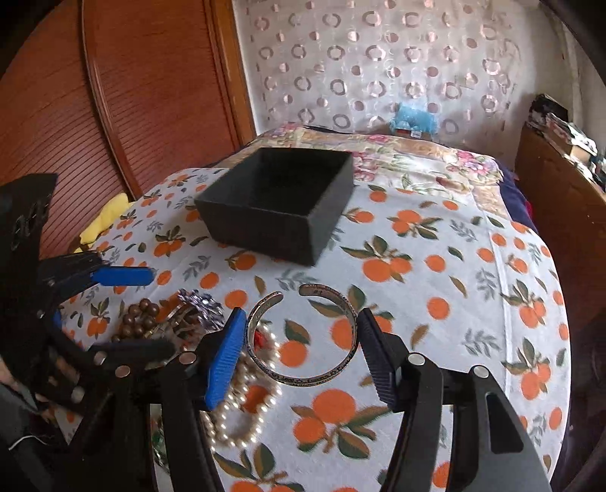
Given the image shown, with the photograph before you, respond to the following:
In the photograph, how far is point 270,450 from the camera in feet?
0.355

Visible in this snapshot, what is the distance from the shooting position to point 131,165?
70.1cm

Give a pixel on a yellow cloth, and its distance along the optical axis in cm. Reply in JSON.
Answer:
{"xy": [102, 220], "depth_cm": 48.8}

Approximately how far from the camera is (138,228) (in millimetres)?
304

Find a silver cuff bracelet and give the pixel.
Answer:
[303, 337]

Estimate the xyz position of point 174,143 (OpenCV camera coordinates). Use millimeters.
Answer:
(-587, -515, 870)

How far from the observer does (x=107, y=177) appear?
0.639 meters

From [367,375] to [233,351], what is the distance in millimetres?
95

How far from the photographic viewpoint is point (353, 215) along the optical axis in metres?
0.252

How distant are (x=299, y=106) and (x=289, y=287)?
2.136 metres

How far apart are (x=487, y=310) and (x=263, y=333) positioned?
0.187 meters

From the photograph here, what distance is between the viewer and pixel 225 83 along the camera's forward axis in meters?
0.986

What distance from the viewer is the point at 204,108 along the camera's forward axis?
3.123ft

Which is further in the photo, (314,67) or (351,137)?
(314,67)

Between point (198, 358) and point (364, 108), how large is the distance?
2.078m

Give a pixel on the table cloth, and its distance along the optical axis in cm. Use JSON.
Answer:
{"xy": [436, 303], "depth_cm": 16.5}

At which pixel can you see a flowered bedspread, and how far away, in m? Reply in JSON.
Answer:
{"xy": [417, 155], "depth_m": 0.991}

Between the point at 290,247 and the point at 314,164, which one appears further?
the point at 314,164

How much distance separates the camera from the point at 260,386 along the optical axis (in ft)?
0.462

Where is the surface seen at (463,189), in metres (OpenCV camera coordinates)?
(0.660, -0.271, 0.760)

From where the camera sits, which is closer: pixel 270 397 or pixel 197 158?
pixel 270 397
